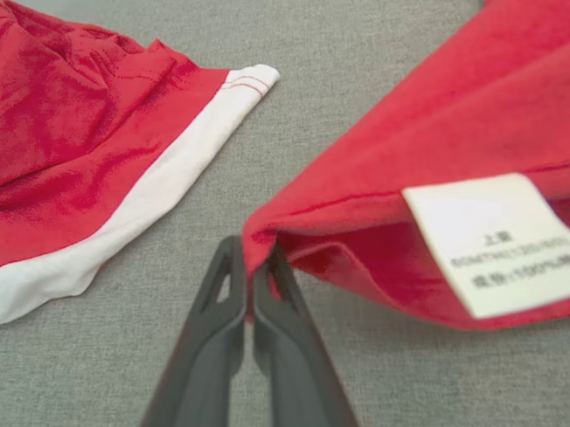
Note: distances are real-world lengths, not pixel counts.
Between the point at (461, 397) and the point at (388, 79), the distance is 5.9 in.
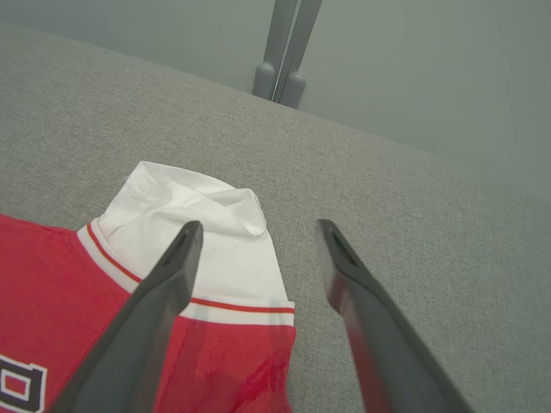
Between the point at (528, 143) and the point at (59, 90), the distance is 30.8 in.
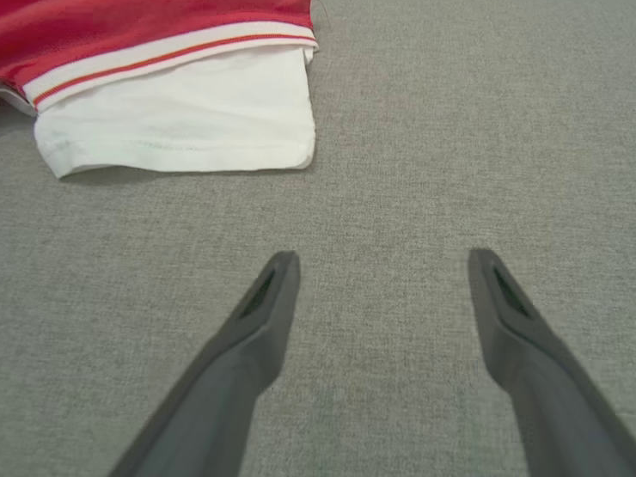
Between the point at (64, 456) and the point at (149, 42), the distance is 8.3 in.
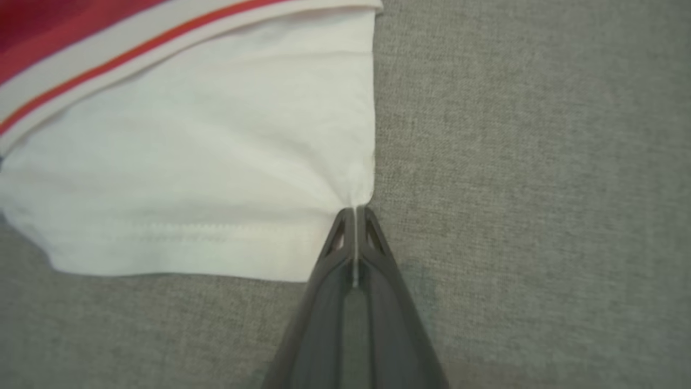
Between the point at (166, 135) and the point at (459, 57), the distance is 4.7 in.
